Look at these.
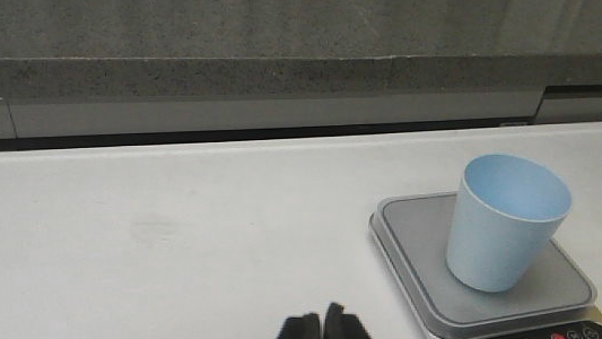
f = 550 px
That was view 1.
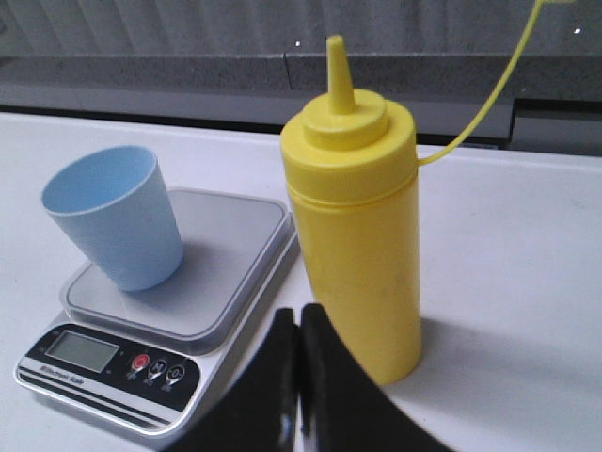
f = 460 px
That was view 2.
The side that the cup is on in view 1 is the right.
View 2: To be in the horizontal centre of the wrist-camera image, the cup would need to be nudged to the right.
